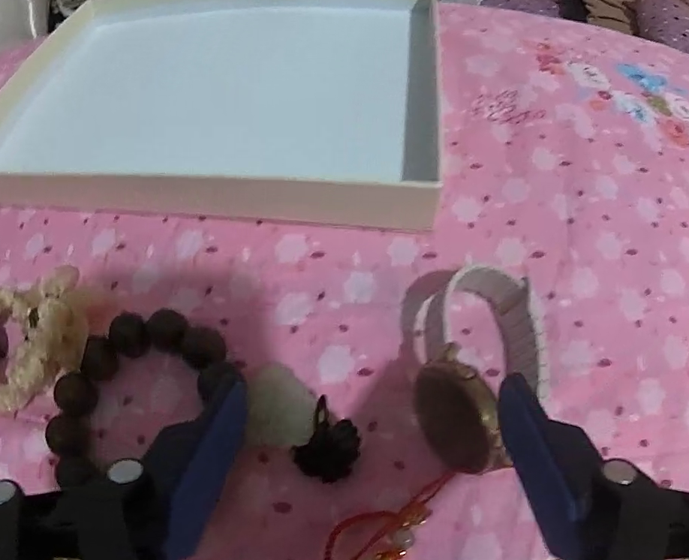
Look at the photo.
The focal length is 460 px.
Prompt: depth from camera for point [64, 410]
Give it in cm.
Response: about 17.5 centimeters

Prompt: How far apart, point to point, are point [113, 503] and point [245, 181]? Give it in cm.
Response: about 16.8 centimeters

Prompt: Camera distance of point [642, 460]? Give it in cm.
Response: about 15.9 centimeters

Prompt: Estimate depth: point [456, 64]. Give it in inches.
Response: about 11.9 inches

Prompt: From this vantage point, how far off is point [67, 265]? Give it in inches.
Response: about 8.7 inches

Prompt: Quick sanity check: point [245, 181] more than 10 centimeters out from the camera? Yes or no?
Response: yes

